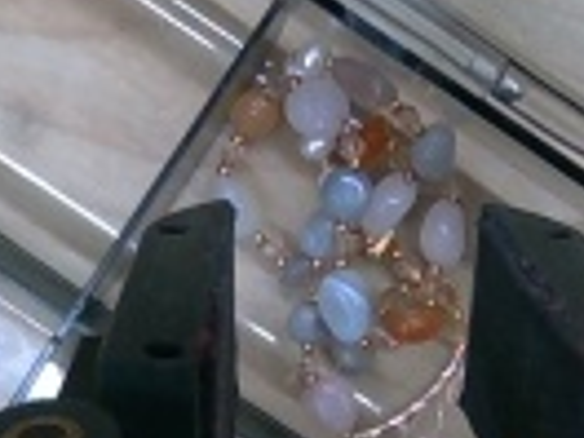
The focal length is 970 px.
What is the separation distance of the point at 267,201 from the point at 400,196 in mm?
24

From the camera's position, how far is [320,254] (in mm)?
170

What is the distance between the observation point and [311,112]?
0.556 feet

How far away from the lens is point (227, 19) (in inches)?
6.72

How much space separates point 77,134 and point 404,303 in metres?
0.066

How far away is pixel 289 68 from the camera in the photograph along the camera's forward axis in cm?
17.0

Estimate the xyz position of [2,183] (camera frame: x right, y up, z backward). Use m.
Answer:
(-0.053, 0.006, -0.175)

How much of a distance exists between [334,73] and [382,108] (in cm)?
1.1

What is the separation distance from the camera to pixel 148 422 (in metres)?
0.073

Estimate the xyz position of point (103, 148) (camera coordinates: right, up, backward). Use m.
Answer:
(-0.034, 0.013, -0.174)

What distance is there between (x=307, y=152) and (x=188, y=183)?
2.2 centimetres

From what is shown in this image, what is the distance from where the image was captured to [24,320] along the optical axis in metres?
0.177

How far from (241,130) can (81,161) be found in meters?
0.030

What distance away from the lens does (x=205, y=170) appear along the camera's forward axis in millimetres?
172

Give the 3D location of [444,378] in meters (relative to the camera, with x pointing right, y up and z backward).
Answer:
(0.028, -0.029, -0.175)

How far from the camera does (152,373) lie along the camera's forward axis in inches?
2.87

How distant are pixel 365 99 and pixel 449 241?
0.029 m

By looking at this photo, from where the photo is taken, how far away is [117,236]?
17.5 cm
